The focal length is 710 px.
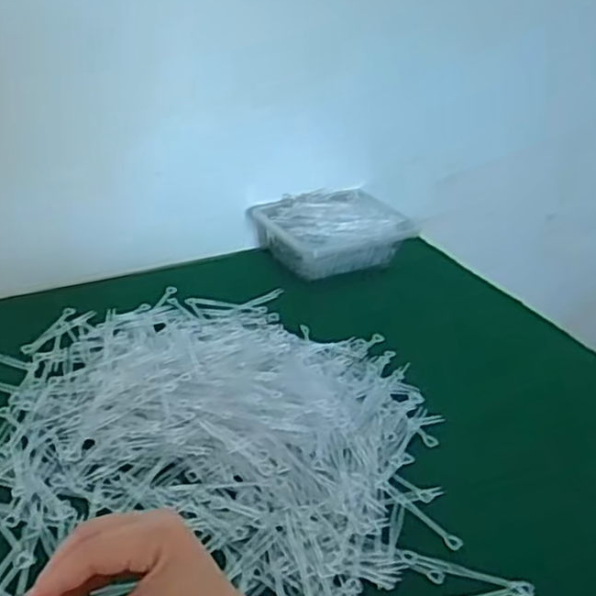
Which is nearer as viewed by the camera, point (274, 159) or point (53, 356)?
point (53, 356)

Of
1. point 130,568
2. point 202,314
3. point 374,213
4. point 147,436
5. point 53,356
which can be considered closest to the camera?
point 130,568

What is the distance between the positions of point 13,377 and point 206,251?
331 mm

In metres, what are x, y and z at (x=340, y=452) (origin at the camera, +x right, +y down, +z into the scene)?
(0.035, 0.126, 0.584)

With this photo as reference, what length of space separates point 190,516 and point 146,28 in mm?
604

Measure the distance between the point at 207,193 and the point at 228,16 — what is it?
0.22m

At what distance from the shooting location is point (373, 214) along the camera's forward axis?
0.85 metres

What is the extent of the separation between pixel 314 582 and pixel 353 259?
1.363 feet

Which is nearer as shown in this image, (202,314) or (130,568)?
(130,568)

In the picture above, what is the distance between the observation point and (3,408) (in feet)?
1.94

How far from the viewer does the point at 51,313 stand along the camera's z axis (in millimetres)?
721

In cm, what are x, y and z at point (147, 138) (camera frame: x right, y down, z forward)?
(-18.9, -19.9, 88.8)

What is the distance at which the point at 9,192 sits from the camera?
2.842 feet

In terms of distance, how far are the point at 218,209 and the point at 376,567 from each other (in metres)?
0.52

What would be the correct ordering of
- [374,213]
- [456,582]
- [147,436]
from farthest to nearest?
[374,213] > [147,436] > [456,582]

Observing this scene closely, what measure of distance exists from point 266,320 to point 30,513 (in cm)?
31.4

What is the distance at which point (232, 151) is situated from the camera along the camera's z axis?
0.89 metres

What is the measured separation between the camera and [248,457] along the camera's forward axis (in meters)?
0.56

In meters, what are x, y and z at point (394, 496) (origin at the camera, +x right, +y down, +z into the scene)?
(0.075, 0.154, 0.560)

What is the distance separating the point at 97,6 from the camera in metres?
0.85

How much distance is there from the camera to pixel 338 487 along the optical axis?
1.816ft

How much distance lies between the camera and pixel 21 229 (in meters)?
0.87

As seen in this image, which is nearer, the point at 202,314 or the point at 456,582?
the point at 456,582
